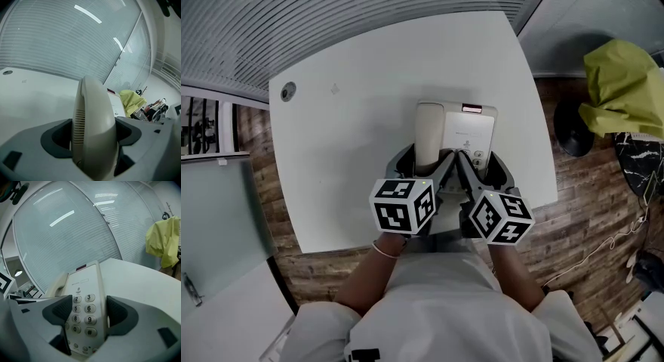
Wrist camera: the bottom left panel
How far is the spot at 80,238 from where the picture was taken in cm? 42.9 centimetres from the camera.
Depth-wise, the spot at 89,313 or the telephone located at 82,286: which comes first? Going with the spot at 89,313.
Find the distance between the spot at 79,225 and the camera. Use cm. About 38.6 centimetres from the camera.
Is the spot at 72,222 set back farther from the camera than the spot at 138,277? (Y/N) Y
So how far away from us is the spot at 109,242 in this picture in cm? 46.2 centimetres or so.
Report the depth value at the spot at 109,253. Use cm. Estimated at 49.9 centimetres.
how far is the spot at 72,222 from the spot at 109,253 in real life
Use cm. Approximately 46.6 centimetres.
